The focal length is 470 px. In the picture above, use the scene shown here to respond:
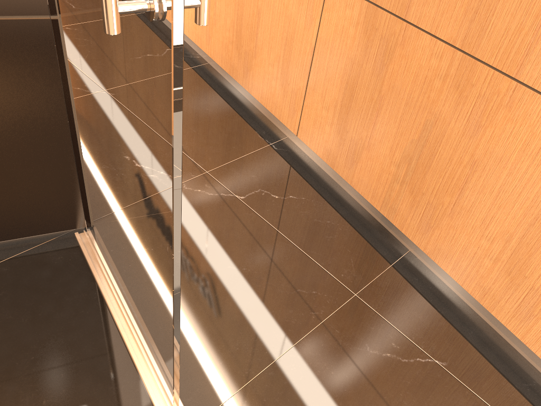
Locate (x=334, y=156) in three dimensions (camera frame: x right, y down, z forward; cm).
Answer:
(33, -24, 239)

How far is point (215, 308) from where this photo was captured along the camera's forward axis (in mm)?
1816

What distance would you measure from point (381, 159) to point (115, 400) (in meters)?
1.43

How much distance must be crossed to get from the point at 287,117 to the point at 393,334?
1341 millimetres

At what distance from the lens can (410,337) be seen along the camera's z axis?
6.02 feet

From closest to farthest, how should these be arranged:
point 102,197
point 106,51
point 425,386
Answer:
point 106,51 < point 102,197 < point 425,386

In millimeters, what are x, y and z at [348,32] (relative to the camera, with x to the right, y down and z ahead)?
(344, -752, 2068)

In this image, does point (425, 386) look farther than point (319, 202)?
No

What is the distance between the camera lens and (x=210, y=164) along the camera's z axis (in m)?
2.50

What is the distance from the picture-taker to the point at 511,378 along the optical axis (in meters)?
1.76

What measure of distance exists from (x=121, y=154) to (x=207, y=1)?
0.51 metres

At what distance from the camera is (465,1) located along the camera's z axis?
1.58 meters

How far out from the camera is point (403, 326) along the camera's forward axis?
1.87 meters

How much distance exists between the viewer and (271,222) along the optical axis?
7.28 feet

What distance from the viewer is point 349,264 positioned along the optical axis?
2086 mm

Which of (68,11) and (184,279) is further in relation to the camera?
(184,279)

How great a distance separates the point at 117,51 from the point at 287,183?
5.23 ft

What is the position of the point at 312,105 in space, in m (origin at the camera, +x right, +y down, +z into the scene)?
(0.22, -0.50, 2.42)

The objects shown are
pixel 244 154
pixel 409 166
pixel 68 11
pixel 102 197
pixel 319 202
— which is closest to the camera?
pixel 68 11

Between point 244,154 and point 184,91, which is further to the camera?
point 184,91

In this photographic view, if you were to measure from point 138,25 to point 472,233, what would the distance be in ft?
4.90

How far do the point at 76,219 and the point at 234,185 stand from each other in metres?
0.79

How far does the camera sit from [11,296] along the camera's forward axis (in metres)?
1.73
